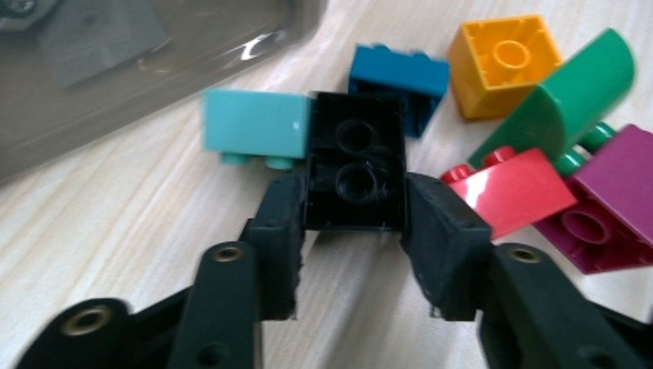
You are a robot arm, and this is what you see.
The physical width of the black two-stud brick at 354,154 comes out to 28 mm.
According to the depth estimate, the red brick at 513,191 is 95 mm from the camera.
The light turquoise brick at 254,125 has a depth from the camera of 103 mm.
